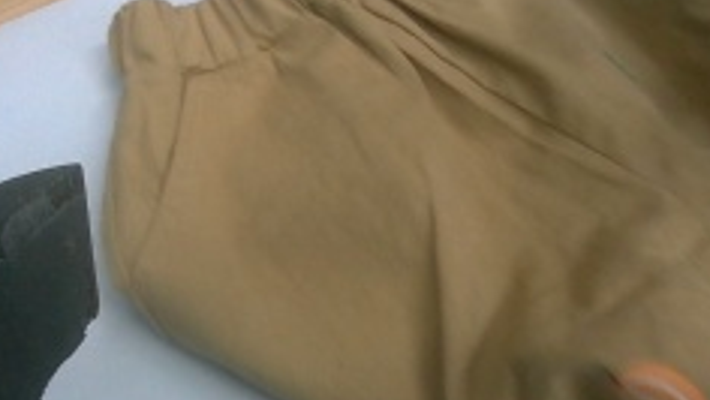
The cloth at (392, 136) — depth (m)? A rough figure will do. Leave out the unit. 0.23
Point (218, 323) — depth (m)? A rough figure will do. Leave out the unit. 0.20
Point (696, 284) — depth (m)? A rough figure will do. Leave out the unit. 0.20
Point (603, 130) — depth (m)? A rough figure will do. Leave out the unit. 0.24
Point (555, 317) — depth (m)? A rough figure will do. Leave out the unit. 0.19
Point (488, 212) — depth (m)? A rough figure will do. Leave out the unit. 0.22
